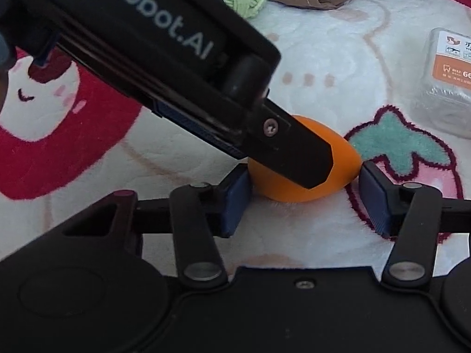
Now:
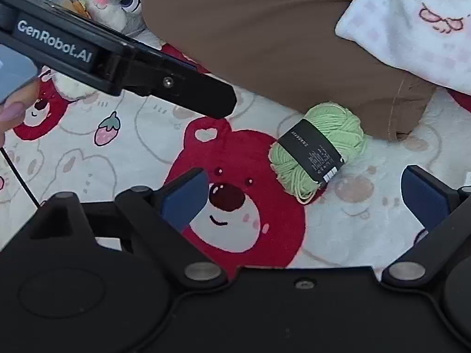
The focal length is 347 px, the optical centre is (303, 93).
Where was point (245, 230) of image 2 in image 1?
[54, 107]
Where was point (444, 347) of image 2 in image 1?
on the gripper
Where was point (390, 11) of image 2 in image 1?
out of view
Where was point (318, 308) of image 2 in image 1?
on the gripper
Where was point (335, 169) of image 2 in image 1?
hidden
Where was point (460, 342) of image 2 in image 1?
on the gripper
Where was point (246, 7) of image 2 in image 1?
out of view
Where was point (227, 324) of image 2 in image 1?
on the gripper
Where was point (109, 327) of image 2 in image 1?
on the gripper
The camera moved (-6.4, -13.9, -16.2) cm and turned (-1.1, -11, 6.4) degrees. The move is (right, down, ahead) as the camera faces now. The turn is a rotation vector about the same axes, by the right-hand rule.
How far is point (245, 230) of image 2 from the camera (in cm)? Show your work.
Match in image 1: (54, 107)
Lens distortion: too large to triangulate
Depth by eye ≈ 38.6 cm
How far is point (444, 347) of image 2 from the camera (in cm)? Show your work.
Match in image 1: it moves with the camera, so can't triangulate
Depth by eye ≈ 3.9 cm
